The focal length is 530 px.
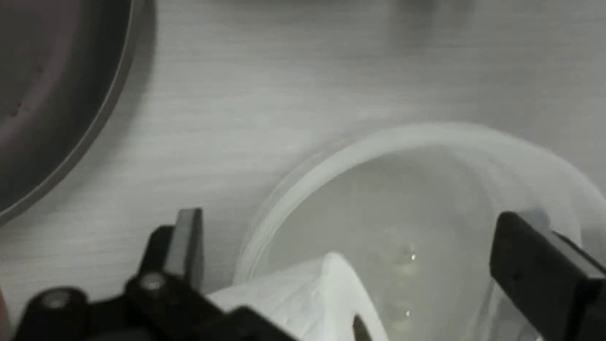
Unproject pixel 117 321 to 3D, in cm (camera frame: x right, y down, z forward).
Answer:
(-3.8, 3.1, 10.6)

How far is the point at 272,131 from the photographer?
0.369 metres

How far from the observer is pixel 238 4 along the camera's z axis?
337 mm

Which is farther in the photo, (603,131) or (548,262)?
(603,131)

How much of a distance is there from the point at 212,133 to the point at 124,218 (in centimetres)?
8.5

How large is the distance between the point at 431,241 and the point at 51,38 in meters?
0.301

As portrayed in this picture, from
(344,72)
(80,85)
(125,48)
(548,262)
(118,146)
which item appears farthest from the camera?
(344,72)

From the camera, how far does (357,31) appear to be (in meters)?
0.365

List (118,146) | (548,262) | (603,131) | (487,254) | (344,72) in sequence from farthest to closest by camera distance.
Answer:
1. (603,131)
2. (487,254)
3. (344,72)
4. (118,146)
5. (548,262)

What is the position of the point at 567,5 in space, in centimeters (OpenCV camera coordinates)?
(18.8, -11.8, 40.3)

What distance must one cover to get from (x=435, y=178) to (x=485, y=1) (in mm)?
127

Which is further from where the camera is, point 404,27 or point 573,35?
point 573,35

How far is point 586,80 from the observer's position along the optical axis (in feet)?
1.406

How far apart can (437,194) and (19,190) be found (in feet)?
0.917

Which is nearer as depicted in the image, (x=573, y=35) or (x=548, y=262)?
(x=548, y=262)

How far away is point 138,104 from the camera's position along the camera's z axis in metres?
0.336

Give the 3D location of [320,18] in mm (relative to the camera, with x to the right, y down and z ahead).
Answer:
(11, -101, 355)

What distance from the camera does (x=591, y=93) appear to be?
0.434 metres

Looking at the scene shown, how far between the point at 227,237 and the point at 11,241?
0.147 m

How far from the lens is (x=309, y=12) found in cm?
35.2

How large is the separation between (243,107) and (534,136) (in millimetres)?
230

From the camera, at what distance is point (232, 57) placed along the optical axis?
0.346 metres

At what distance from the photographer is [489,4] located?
1.266 ft
